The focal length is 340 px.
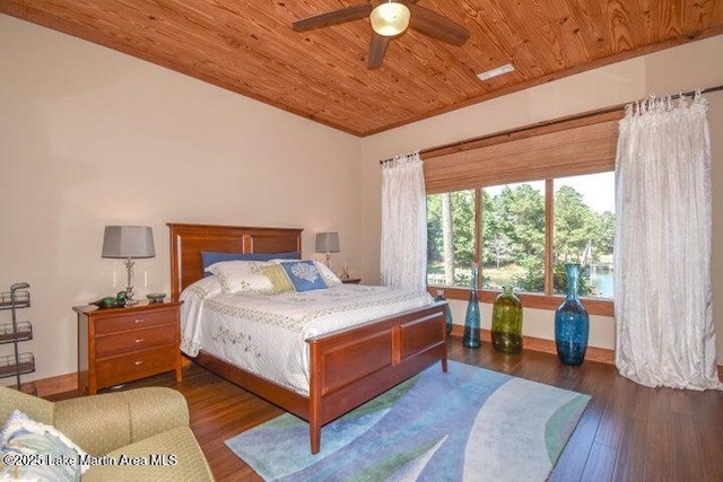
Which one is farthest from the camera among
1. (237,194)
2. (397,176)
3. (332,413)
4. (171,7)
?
(397,176)

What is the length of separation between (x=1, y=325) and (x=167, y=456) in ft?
7.99

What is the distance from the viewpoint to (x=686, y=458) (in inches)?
73.2

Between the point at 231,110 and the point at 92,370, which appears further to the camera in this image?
the point at 231,110

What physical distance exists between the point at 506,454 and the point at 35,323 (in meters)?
3.50

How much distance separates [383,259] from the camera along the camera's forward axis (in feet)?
16.0

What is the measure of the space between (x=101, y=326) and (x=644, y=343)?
4.39 meters

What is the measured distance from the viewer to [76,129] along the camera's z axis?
2828 mm

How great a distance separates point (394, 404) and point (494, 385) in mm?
910

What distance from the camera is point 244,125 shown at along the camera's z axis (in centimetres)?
396

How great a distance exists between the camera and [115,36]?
2.85m

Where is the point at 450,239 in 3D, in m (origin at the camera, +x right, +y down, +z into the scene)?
(1.21, -0.02, 4.61)

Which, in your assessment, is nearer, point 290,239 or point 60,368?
point 60,368

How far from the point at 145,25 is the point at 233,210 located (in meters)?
1.82

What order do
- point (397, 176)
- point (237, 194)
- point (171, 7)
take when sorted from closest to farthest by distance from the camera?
point (171, 7)
point (237, 194)
point (397, 176)

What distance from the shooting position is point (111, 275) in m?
3.02

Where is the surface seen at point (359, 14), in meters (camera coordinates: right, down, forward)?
(-0.01, -1.40, 2.09)

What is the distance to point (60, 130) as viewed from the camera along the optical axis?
2.75 m

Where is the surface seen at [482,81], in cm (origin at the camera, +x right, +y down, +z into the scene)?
(131, -172, 364)

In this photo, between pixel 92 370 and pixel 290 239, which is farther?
pixel 290 239

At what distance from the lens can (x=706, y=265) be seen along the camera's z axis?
268cm

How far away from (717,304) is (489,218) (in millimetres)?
2118

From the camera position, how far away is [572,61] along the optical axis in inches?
127
